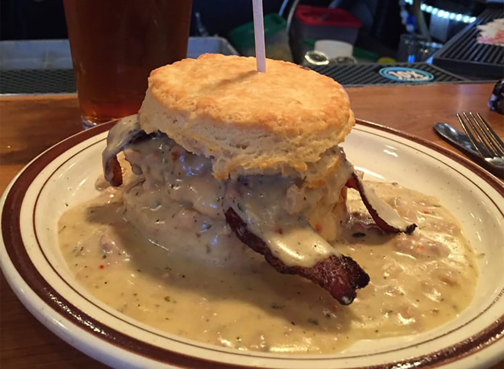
<question>I need to know: is the top biscuit half over 800 millimeters from the camera? Return a boolean.</question>
<answer>false</answer>
<question>Find the depth of the biscuit sandwich. Answer in a sentence.</question>
<answer>As far as I can tell, the biscuit sandwich is 402 millimeters from the camera.</answer>
<question>Using depth, how far is the biscuit sandwich near [249, 162] from pixel [123, 252]? Tell me briefly.</question>
<answer>Straight-line distance, the biscuit sandwich near [249, 162] to pixel [123, 252]: 84 millimeters.</answer>
<question>Report the point-to-point distance between the top biscuit half near [247, 113] and pixel [261, 301]. Answer in a sentence.</question>
<answer>In the real scene, the top biscuit half near [247, 113] and pixel [261, 301] are separated by 92 millimeters, point to point.</answer>
<question>How far off is pixel [123, 252] from whoever took this picture? Answer in a sentence.</question>
<answer>Measured from the camera, pixel [123, 252] is 429 millimeters away.</answer>
<question>For this image, determine the depth of pixel [248, 107]. Answer in a sentence.</question>
<answer>From the lens, pixel [248, 107] is about 405 millimeters away.</answer>
<question>what depth is pixel [261, 301] at
Answer in a sentence.</question>
<answer>The estimated depth of pixel [261, 301] from the camera is 408 millimeters.</answer>
<question>What's the camera depth reading for pixel [270, 247]? Answer in a sentence.</question>
<answer>Seen from the camera, pixel [270, 247] lies at a depth of 401 millimeters.</answer>
